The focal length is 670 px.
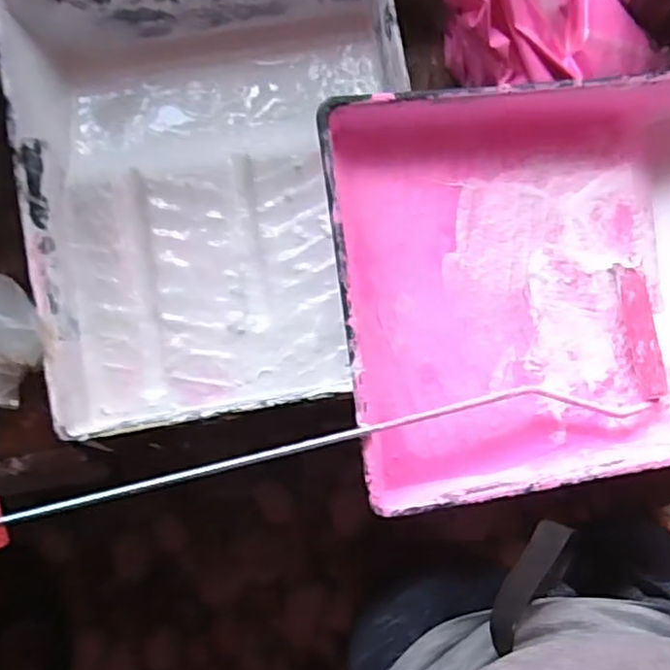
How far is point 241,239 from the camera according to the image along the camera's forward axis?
0.57 m

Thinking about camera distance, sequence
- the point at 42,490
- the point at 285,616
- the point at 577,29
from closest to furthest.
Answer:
the point at 577,29 → the point at 42,490 → the point at 285,616

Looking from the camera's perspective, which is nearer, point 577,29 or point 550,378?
point 550,378

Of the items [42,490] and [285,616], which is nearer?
[42,490]

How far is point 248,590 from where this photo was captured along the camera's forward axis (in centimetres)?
130.5

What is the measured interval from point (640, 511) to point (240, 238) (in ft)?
3.16

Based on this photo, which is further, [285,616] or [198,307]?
[285,616]

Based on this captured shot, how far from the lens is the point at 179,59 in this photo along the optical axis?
62.4 cm

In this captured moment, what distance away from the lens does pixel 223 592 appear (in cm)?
131.6

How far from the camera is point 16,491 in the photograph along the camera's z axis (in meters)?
0.61

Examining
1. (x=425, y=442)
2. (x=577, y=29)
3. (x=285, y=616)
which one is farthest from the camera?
(x=285, y=616)

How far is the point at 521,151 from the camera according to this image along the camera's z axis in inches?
19.59

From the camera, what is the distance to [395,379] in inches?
18.99

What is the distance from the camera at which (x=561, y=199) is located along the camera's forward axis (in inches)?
19.61

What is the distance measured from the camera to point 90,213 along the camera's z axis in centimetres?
58.8

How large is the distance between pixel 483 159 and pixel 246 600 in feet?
3.50

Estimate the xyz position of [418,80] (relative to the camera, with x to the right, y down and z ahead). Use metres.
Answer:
(0.078, -0.219, 0.597)

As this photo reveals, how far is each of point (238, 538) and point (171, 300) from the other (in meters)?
0.85

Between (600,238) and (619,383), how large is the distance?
0.371ft

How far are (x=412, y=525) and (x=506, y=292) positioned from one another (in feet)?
2.47

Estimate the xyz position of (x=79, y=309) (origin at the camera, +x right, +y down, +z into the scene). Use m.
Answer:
(-0.192, -0.017, 0.576)

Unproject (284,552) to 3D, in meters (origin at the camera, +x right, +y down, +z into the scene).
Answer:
(-0.084, 0.413, 1.283)

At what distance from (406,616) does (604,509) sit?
740 millimetres
